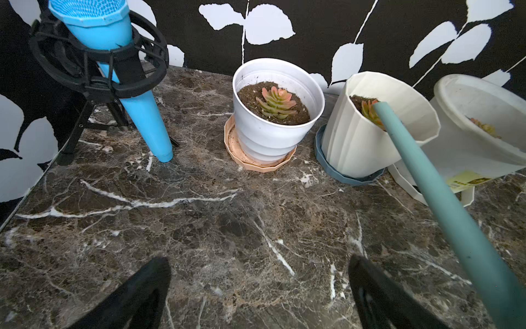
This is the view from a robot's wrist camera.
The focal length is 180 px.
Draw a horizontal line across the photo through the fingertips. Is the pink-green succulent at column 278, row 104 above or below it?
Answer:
above
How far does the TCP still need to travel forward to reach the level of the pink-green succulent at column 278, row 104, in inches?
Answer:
approx. 8.3 inches
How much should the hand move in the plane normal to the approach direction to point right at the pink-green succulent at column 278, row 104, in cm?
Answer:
right 3.0 centimeters and up 3.4 centimeters
